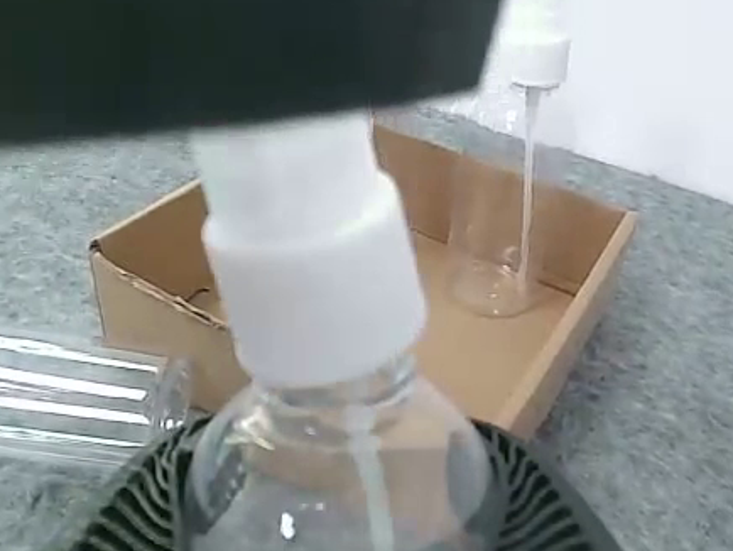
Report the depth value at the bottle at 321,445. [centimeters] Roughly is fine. 9 cm
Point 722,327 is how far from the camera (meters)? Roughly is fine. 0.35 m
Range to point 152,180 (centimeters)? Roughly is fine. 42 cm
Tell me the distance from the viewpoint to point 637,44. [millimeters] 472 mm
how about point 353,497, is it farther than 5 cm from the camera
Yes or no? Yes
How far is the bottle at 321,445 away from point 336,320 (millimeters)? 17 mm
